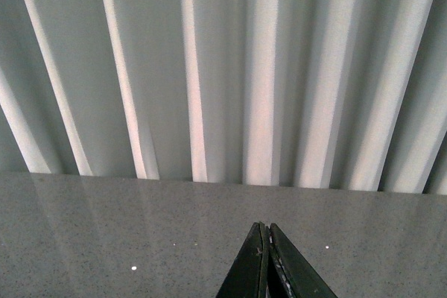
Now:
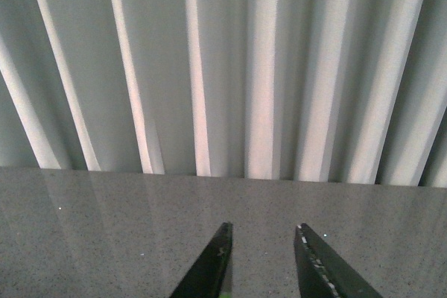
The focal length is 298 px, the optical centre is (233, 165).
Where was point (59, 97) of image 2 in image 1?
[48, 99]
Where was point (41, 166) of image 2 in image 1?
[30, 170]
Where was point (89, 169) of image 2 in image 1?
[81, 174]
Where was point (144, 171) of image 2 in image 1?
[138, 176]
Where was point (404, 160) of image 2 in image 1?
[408, 167]
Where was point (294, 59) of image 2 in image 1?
[295, 61]
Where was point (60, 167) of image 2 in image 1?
[50, 171]
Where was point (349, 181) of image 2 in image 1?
[351, 188]
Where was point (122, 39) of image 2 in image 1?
[114, 39]
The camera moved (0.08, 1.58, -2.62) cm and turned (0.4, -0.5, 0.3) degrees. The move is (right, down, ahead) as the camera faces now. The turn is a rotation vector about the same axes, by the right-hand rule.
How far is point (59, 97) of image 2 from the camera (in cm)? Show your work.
Same point in image 1: (48, 99)
Lens distortion: small
Corrected for the turn = (48, 99) rotated by (-0.4, 0.5, -0.3) degrees = (52, 102)
Shift in x = 52 - 59 = -7 px, too small to triangulate
Depth ≈ 64.7 cm
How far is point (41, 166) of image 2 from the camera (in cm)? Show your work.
Same point in image 1: (30, 170)
Lens distortion: small
Corrected for the turn = (30, 170) rotated by (-0.4, 0.5, -0.3) degrees = (34, 173)
Shift in x = 34 - 41 = -7 px, too small to triangulate
Depth ≈ 70.8 cm
